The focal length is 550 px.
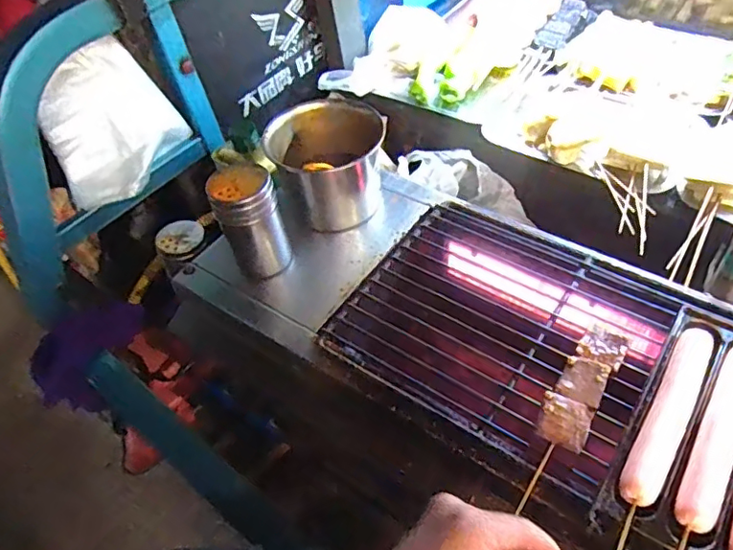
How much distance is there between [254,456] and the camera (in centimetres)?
68.2

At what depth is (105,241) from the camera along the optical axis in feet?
4.022

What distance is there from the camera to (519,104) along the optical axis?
2.556 ft

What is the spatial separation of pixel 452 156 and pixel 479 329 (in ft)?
1.062

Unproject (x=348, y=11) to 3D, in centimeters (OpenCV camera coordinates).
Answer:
(-2.6, -38.7, 81.4)

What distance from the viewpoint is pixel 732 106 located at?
0.667 m

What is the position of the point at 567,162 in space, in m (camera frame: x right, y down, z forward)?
(0.254, -0.142, 0.691)

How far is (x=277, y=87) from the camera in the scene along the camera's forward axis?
83.8 cm

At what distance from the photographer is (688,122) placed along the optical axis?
2.364ft

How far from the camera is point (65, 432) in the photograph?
1816 mm

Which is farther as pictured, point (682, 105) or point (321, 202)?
point (682, 105)

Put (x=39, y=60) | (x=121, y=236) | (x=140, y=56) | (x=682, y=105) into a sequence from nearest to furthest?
(x=39, y=60)
(x=140, y=56)
(x=682, y=105)
(x=121, y=236)

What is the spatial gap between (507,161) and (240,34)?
40.2 cm

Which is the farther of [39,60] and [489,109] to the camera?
[489,109]

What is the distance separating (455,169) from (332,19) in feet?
0.925

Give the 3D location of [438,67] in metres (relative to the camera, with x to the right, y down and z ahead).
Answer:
(0.108, -0.310, 0.825)

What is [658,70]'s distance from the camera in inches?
31.26

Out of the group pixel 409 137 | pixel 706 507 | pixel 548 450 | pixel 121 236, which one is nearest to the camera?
pixel 706 507

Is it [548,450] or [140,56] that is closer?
[548,450]

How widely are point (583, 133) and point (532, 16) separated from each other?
33.5cm

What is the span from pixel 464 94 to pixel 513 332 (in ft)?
1.395

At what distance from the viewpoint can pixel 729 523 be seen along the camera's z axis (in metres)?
0.380

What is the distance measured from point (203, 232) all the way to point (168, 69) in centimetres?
20.5
